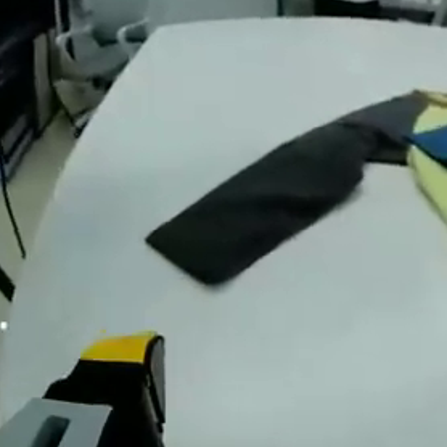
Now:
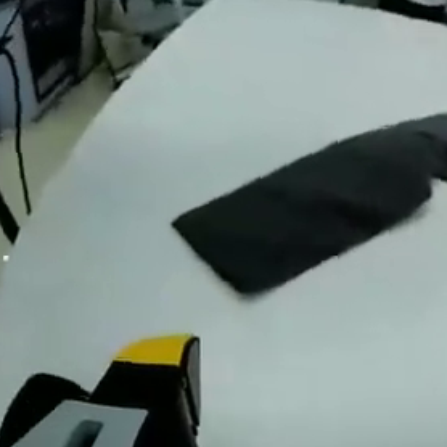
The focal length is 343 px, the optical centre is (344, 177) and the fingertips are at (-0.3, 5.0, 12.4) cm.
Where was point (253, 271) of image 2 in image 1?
[217, 266]
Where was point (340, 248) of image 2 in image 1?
[287, 235]
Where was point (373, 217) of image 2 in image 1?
[312, 206]
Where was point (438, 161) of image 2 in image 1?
[367, 147]
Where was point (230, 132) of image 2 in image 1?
[185, 155]
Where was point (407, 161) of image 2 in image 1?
[340, 152]
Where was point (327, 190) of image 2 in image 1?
[272, 188]
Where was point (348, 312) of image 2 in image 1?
[301, 286]
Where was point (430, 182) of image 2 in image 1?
[362, 167]
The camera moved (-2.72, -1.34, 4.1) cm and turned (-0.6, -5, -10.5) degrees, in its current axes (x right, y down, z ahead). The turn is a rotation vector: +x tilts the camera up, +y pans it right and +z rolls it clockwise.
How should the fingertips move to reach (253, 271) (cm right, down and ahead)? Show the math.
In image 1: (217, 266)
Lens distortion: significant, but it mostly cancels in the depth
Without the rotation = (217, 266) rotated by (0.6, 5, 10.5) degrees = (237, 238)
Shift in y = 238 - 271 = -33 px
Pixels from centre = 238 - 177 = 61 px
Depth = (focal length * move down - pixels from centre * move ahead) / shift = (343 * (-1.34) - 61 * 4.1) / (-33) = (-459.62 - 250.1) / (-33) = -709.72 / (-33) = 21.5 cm
Right of the camera ~ -6.0 cm
Down from the camera ~ 6.2 cm
Offset = (right, down, depth) - fingertips = (-6.0, 6.2, 21.5) - (-0.3, 5.0, 12.4) = (-5.7, 1.2, 9.1) cm
Would the fingertips close on that exact spot? no
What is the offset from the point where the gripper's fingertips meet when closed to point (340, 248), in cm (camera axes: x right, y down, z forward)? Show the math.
In image 1: (287, 235)
Lens distortion: small
Without the rotation = (287, 235) rotated by (0.6, 5, 10.5) degrees = (308, 222)
Shift in x = 308 - 340 = -32 px
Pixels from centre = 308 - 344 = -36 px
Depth = (focal length * move right - pixels from centre * move ahead) / shift = (343 * (-2.72) - (-36) * 4.1) / (-32) = (-932.96 - (-147.6)) / (-32) = -785.36 / (-32) = 24.5 cm
Right of the camera = (x - centre x) * depth / focal length = (340 - 344) * 24.5 / 343 = -0.3 cm
Down from the camera = (y - centre y) * depth / focal length = (248 - 177) * 24.5 / 343 = 5.1 cm
Offset = (right, down, depth) - fingertips = (-0.3, 5.1, 24.5) - (-0.3, 5.0, 12.4) = (0.0, 0.1, 12.1) cm
Would the fingertips close on that exact spot? no
